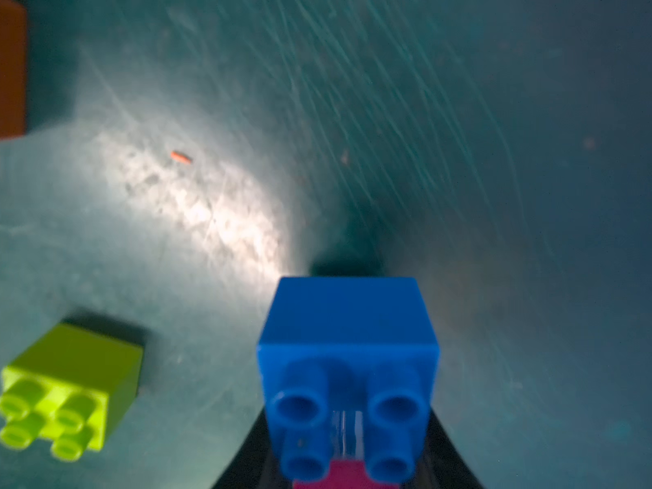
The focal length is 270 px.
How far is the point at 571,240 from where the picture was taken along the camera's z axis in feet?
0.28

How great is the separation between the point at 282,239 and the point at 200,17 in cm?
5.7

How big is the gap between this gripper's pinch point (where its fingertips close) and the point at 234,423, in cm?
6.8

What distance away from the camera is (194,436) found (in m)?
0.14

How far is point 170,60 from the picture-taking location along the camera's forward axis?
0.07m

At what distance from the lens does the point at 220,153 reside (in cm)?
7.9

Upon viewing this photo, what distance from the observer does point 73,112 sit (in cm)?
7.6

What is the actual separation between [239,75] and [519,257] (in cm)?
9.9

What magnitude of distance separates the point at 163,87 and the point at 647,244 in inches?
6.05

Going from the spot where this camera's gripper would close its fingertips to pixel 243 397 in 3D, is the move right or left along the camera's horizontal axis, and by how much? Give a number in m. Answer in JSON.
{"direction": "left", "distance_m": 0.045}

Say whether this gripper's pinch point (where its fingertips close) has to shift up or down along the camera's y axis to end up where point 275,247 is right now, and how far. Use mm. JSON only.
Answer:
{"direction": "up", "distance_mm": 48}

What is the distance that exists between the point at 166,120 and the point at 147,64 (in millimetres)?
12

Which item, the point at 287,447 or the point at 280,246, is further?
the point at 280,246

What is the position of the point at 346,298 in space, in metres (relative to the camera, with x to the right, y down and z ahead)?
(0.006, 0.013, 0.074)

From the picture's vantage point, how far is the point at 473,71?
6.8 cm

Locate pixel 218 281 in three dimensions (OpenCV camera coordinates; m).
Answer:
(-0.037, 0.012, 0.098)

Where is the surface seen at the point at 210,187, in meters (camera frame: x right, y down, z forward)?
(-0.034, -0.016, 0.084)

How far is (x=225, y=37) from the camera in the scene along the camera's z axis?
68 millimetres

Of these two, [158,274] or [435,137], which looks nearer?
[435,137]

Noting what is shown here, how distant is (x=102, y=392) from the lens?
0.10m

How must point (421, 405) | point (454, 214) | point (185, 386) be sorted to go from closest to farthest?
point (421, 405) < point (454, 214) < point (185, 386)

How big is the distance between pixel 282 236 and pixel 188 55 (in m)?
0.05

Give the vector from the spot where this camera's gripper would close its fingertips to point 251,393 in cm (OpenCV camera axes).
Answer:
(-4.1, 1.1, 2.6)

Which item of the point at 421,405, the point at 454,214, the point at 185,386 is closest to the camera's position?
the point at 421,405

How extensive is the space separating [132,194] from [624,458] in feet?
0.79

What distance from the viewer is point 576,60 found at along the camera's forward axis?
6.5 centimetres
